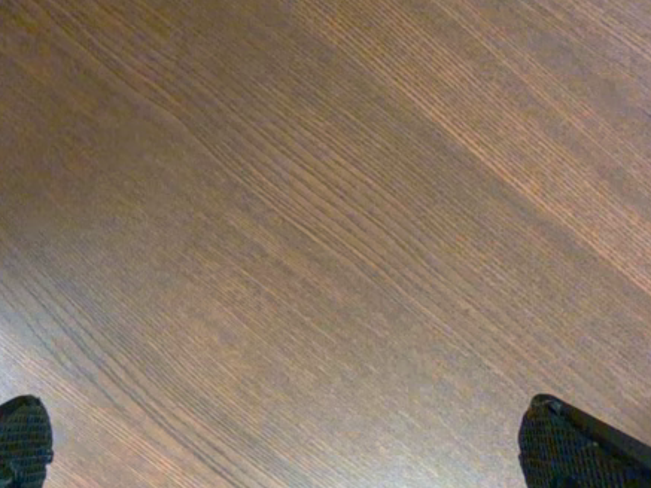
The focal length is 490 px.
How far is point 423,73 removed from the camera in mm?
317

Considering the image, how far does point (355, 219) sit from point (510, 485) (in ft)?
0.675

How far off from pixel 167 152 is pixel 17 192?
104mm

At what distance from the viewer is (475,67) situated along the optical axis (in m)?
0.319

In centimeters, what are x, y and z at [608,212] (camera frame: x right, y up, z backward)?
(18.3, 2.1, -32.6)

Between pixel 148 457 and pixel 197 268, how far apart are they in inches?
5.22

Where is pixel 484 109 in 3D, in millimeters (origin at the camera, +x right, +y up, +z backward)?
(102, 87, -320)

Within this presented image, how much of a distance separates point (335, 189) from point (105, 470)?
24.5cm

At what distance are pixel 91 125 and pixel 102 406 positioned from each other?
187 mm

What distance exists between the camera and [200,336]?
314 millimetres

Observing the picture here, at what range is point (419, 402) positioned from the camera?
0.323 meters

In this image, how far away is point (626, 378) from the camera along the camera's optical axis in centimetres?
33.0

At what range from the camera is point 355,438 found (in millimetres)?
321

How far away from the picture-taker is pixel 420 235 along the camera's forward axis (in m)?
0.320

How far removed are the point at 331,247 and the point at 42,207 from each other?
0.193 m

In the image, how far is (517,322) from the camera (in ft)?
1.066

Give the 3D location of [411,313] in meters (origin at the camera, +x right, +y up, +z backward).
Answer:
(0.056, -0.045, -0.321)

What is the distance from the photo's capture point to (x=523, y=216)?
1.060 feet
